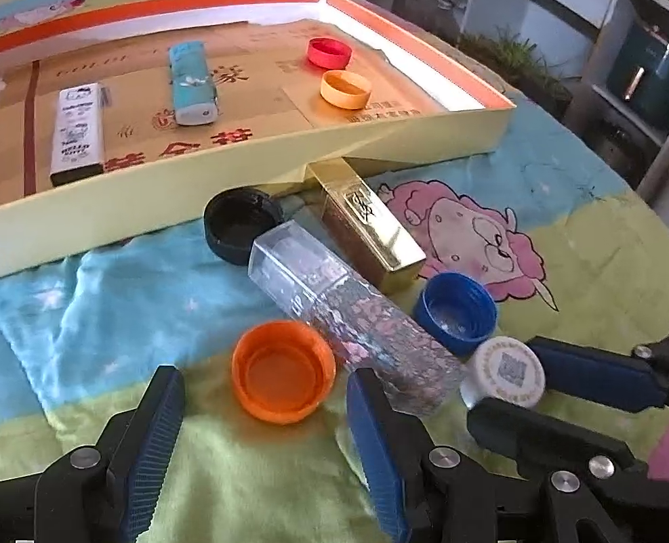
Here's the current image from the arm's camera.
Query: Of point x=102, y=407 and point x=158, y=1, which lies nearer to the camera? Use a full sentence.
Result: The nearer to the camera, of point x=102, y=407 and point x=158, y=1, is point x=102, y=407.
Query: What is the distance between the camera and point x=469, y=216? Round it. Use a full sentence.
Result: By my estimate, point x=469, y=216 is 20 cm from the camera.
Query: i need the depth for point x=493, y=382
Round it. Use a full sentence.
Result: Measured from the camera, point x=493, y=382 is 13 cm away.
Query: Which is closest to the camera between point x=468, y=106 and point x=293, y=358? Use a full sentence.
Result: Of point x=468, y=106 and point x=293, y=358, the shallower in depth is point x=293, y=358.
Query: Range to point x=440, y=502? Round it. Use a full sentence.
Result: By my estimate, point x=440, y=502 is 7 cm from the camera.
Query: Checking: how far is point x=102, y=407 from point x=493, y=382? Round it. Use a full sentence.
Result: Measured in 3D, the distance from point x=102, y=407 to point x=493, y=382 is 12 cm.
